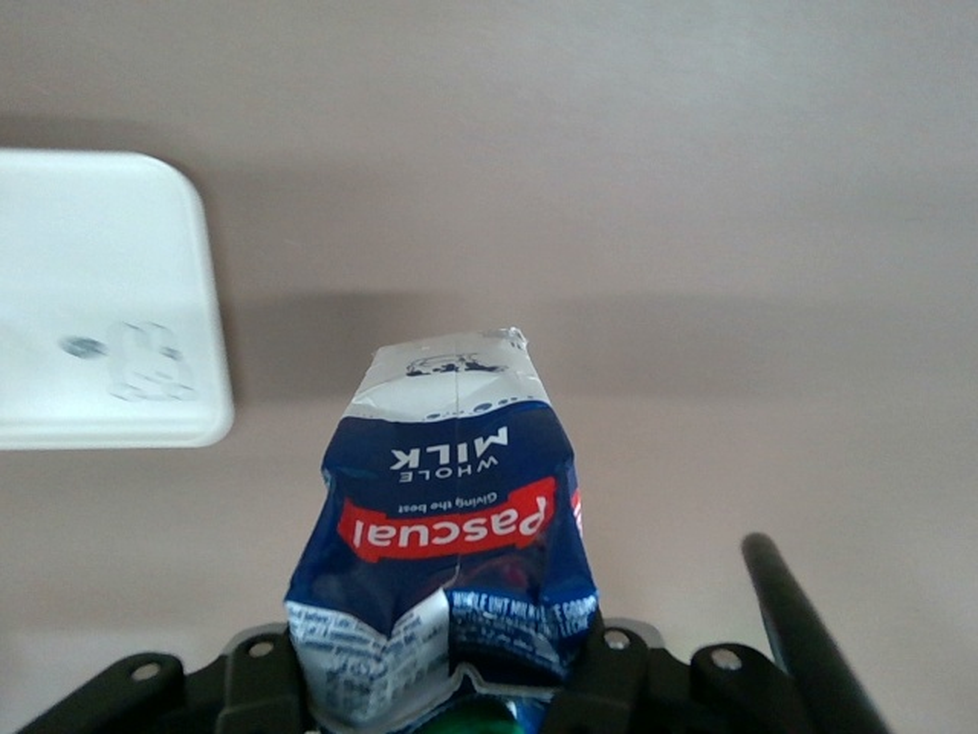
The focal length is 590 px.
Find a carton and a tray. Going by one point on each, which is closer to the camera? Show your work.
Carton: pixel (450, 514), depth ≈ 13.3 cm
Tray: pixel (107, 277), depth ≈ 41.5 cm
Compare the depths: 13.3 < 41.5
Closer: carton
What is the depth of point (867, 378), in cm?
50.3
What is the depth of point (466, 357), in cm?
22.5
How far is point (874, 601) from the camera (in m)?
0.614
